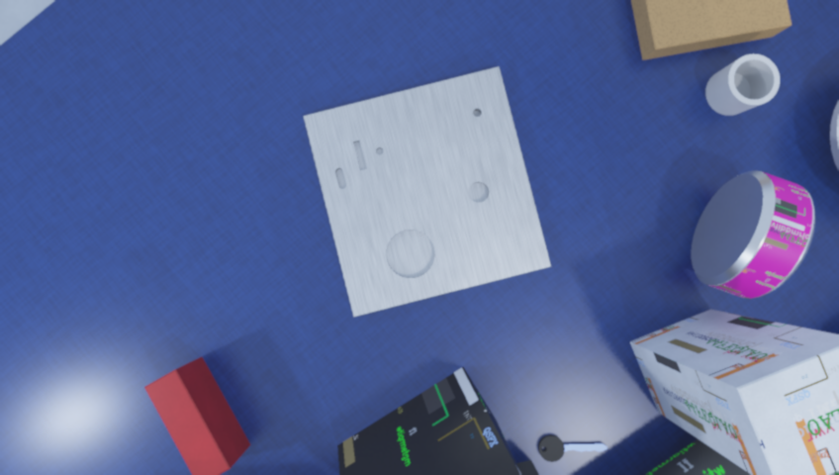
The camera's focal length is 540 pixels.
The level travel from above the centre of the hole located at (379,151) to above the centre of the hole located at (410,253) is 8.2 cm.
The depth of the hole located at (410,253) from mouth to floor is 0.6 cm.
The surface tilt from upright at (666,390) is 0°.
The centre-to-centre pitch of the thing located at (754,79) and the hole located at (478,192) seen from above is 21.2 cm.
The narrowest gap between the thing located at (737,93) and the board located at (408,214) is 15.3 cm.
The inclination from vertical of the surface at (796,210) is 68°.
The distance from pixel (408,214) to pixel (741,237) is 22.8 cm.
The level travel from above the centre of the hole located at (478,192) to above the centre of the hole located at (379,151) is 8.2 cm.
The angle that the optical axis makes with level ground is 89°.
